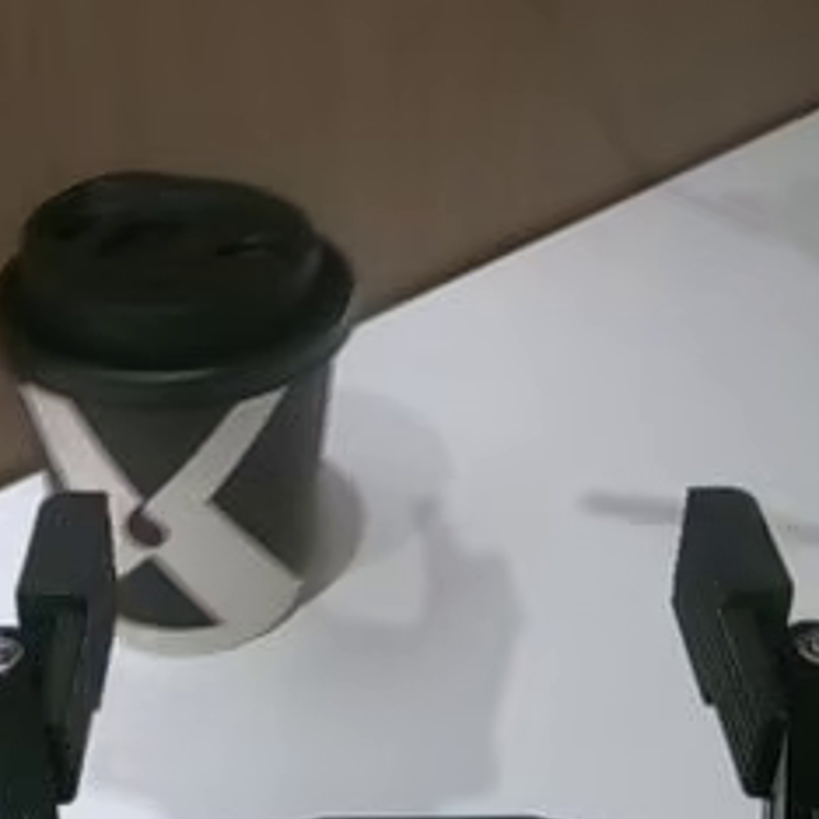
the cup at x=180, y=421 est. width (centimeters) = 7.5
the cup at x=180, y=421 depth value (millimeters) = 322
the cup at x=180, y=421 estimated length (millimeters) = 116
